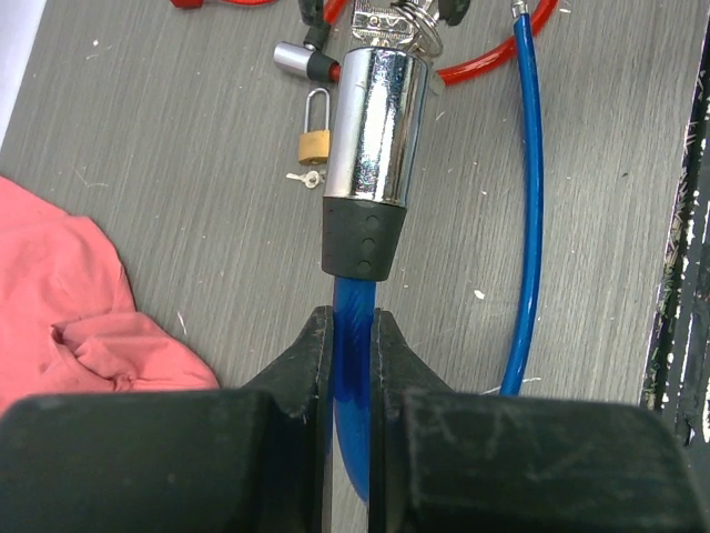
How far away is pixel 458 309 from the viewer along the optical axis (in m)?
0.332

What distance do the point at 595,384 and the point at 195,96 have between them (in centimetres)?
44.2

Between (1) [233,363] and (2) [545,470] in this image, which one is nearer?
(2) [545,470]

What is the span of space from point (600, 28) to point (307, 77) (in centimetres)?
24.0

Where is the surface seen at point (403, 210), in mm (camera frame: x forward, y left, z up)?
(118, -13, 16)

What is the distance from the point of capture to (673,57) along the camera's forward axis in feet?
1.025

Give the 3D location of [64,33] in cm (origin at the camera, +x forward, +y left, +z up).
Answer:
(52.1, 35.2, 28.5)

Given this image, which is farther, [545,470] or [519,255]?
[519,255]

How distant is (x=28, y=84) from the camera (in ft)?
1.734

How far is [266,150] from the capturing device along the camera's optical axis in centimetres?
40.6

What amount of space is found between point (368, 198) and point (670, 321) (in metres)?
0.279

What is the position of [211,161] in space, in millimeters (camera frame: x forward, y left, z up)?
(424, 141, 105)

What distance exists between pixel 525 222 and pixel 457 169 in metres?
0.068

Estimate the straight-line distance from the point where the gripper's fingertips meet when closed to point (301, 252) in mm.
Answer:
236

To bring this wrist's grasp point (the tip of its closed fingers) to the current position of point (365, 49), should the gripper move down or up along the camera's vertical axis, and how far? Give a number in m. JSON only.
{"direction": "up", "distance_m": 0.073}

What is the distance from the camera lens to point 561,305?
1.018 feet

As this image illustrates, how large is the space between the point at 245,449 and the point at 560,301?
312mm

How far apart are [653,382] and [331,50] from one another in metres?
0.373

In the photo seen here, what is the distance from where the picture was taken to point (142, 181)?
1.470 feet

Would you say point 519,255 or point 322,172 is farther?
point 322,172

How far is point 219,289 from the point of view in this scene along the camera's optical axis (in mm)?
400

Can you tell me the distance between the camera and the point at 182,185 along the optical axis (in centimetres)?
43.1

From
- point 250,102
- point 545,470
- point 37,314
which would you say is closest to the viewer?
point 545,470

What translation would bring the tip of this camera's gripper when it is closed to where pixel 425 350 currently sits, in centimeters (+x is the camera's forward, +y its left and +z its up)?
(18.5, -5.6, -4.6)

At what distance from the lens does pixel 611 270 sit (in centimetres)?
30.4

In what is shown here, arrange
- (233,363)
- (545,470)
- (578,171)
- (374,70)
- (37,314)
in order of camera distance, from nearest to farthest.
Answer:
(545,470) < (374,70) < (578,171) < (233,363) < (37,314)

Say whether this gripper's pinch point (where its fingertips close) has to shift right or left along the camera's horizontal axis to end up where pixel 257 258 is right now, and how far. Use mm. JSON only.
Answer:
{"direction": "left", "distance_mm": 85}
